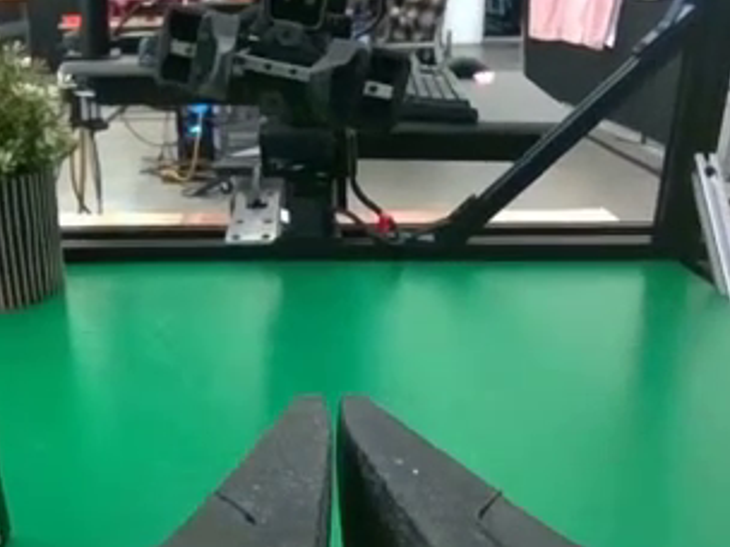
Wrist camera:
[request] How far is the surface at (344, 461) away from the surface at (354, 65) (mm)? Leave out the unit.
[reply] 509
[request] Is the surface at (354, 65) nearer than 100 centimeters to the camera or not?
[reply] Yep.
